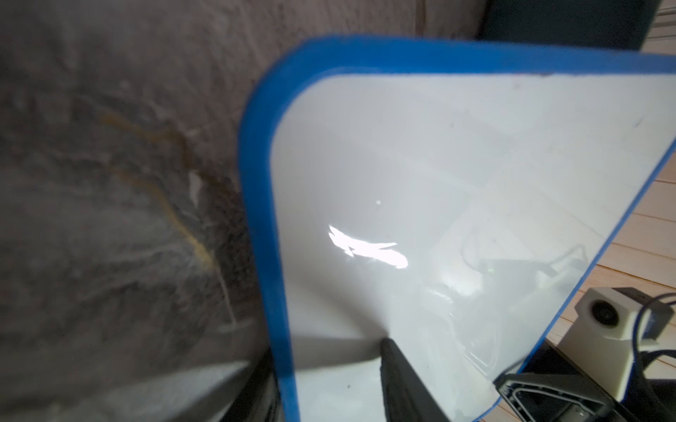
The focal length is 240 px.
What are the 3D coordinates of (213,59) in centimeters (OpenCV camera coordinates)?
(-2.5, -3.1, 5.0)

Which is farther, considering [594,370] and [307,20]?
[594,370]

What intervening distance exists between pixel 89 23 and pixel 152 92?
0.011 m

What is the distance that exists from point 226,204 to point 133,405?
5.3 cm

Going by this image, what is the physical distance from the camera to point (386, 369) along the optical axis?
80 mm

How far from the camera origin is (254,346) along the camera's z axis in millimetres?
85

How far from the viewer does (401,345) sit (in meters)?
0.104

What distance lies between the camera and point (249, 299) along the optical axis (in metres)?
0.076

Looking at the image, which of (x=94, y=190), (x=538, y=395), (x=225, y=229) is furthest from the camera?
(x=538, y=395)

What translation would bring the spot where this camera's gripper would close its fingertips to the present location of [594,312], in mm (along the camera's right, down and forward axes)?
(224, 26, 106)

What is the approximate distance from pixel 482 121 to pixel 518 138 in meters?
0.014

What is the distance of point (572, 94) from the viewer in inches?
2.42

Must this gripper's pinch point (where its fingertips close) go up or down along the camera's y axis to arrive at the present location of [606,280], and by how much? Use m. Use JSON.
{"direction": "down", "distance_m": 0.082}

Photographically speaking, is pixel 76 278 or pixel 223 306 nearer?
pixel 76 278

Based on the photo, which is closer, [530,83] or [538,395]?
[530,83]

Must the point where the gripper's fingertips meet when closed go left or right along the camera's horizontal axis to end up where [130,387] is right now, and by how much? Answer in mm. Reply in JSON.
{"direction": "left", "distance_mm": 49}

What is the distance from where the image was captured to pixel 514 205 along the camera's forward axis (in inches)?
2.89

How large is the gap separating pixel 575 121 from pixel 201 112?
9.8 centimetres

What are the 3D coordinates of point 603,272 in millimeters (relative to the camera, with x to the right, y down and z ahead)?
(603, 118, 523)

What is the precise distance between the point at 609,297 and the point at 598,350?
0.044 m

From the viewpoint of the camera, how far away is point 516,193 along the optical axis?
7.1cm

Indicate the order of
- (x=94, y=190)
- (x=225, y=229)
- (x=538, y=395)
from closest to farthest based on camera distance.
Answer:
(x=94, y=190) → (x=225, y=229) → (x=538, y=395)

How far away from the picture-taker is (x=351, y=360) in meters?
0.098

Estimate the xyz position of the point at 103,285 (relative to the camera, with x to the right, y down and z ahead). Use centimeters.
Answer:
(-4.6, 1.3, 4.8)

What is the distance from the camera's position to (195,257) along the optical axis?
0.198 ft

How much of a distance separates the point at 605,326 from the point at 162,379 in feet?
0.991

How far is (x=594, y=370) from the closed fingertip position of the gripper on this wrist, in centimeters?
25.8
